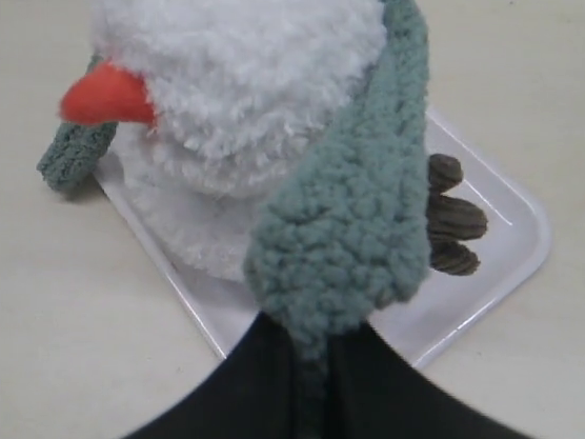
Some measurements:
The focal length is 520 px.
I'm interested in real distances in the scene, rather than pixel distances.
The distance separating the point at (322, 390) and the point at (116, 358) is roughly 223 millimeters.
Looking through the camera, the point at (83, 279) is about 312 millimeters away.
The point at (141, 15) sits 151 millimeters from the camera.
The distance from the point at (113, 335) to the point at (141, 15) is 200 millimeters.
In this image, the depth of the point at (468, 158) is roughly 325 millimeters.
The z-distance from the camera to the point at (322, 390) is 99 millimeters.
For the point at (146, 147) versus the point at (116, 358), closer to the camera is the point at (146, 147).
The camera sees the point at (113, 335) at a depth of 296 millimeters.
